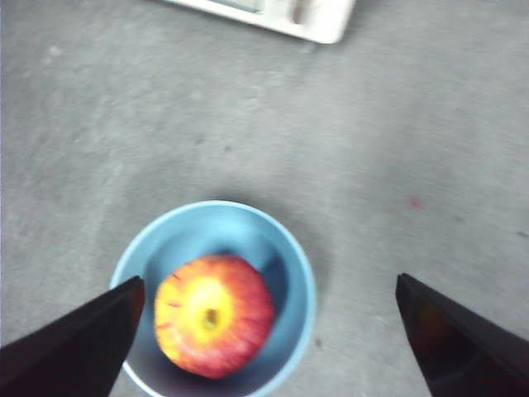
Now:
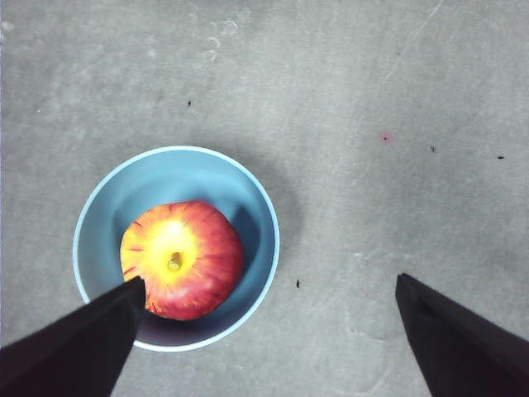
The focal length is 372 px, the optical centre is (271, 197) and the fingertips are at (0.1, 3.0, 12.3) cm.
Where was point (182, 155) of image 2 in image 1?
[220, 209]
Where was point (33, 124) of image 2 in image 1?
[70, 153]
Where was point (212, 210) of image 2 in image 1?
[250, 269]
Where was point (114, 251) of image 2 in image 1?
[148, 302]
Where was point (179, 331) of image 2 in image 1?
[205, 386]
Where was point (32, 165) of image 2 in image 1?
[65, 194]
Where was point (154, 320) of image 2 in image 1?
[181, 374]
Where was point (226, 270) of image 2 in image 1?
[259, 333]
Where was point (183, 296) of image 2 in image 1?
[215, 357]
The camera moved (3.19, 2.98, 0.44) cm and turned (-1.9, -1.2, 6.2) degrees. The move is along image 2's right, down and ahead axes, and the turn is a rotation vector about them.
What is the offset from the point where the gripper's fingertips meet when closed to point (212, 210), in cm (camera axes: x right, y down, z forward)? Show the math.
Same point in image 1: (250, 269)
Lens distortion: small
With the camera's turn undone = (250, 269) rotated by (1.9, 1.2, -6.2) degrees = (265, 258)
Parallax in x = 265 - 212 = 53 px
Pixels from centre = 265 - 271 = -6 px
Depth = (focal length * move right - pixels from centre * move ahead) / parallax = (372 * 3.19 - (-6) * 0.44) / 53 = (1186.68 - (-2.64)) / 53 = 1189.32 / 53 = 22.4 cm
Right of the camera = (x - centre x) * depth / focal length = (212 - 271) * 22.4 / 372 = -3.6 cm
Down from the camera = (y - centre y) * depth / focal length = (210 - 197) * 22.4 / 372 = 0.8 cm
From the fingertips = (right, down, depth) - fingertips = (-3.6, 0.8, 22.4) - (0.1, 3.0, 12.3) = (-3.7, -2.2, 10.1) cm
Would the fingertips close on that exact spot? no
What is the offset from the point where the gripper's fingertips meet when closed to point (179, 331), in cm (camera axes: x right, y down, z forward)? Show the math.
Same point in image 1: (205, 386)
Lens distortion: small
With the camera's turn undone = (205, 386) rotated by (1.9, 1.2, -6.2) degrees = (234, 376)
Parallax in x = 234 - 179 = 55 px
Pixels from centre = 234 - 271 = -37 px
Depth = (focal length * move right - pixels from centre * move ahead) / parallax = (372 * 3.19 - (-37) * 0.44) / 55 = (1186.68 - (-16.28)) / 55 = 1202.96 / 55 = 21.9 cm
Right of the camera = (x - centre x) * depth / focal length = (179 - 271) * 21.9 / 372 = -5.4 cm
Down from the camera = (y - centre y) * depth / focal length = (331 - 197) * 21.9 / 372 = 7.9 cm
From the fingertips = (right, down, depth) - fingertips = (-5.4, 7.9, 21.9) - (0.1, 3.0, 12.3) = (-5.5, 4.9, 9.6) cm
Would the fingertips close on that exact spot? no
